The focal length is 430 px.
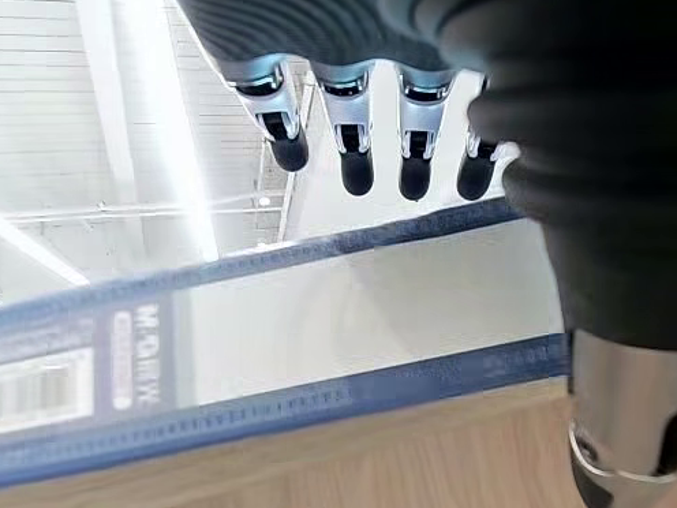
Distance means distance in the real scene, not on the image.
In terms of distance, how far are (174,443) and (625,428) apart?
0.10 m

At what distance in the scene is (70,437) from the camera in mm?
149

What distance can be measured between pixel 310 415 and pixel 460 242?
6.6 centimetres

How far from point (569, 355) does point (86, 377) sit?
126 millimetres

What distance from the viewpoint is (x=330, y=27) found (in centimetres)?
7.2

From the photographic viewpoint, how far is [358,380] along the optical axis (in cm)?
11.5

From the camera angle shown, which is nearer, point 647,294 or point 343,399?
point 647,294

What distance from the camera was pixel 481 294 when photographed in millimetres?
117

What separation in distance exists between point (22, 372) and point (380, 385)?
4.72 inches

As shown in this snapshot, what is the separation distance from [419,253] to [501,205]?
2.9 centimetres

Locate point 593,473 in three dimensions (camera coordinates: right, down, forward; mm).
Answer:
(45, 39, 70)

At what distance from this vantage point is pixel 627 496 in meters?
0.07

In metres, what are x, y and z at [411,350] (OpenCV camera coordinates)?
(0.021, 0.027, 0.117)

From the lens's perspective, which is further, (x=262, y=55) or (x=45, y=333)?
(x=45, y=333)

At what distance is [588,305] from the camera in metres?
0.06

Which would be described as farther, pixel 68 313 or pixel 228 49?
pixel 68 313

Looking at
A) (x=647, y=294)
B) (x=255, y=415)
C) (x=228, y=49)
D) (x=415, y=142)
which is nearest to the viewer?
(x=647, y=294)

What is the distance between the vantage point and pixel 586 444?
69 millimetres

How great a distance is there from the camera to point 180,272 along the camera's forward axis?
12.9cm

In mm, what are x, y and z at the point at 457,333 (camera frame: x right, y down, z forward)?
(34, 22, 116)

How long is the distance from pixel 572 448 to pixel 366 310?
6.3 centimetres

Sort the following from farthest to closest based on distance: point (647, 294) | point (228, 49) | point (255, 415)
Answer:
point (255, 415) → point (228, 49) → point (647, 294)

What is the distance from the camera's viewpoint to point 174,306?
0.408ft
